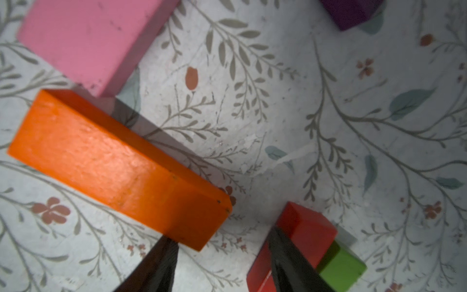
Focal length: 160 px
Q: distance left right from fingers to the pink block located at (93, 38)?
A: About 4.6 cm left.
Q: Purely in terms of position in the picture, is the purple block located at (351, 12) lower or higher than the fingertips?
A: In the picture, the purple block located at (351, 12) appears higher than the fingertips.
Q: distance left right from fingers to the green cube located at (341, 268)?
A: About 7.2 cm right.
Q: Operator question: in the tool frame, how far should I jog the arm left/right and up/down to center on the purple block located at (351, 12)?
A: It's 5.4 cm right and 10.3 cm up in the gripper's frame.
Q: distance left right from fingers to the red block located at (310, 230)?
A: About 4.7 cm right.
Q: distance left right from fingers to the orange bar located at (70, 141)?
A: About 6.1 cm left.
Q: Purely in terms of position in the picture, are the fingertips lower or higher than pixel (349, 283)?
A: The fingertips are higher in the picture.
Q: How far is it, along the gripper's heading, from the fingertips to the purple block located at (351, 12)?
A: Something like 2.5 cm.
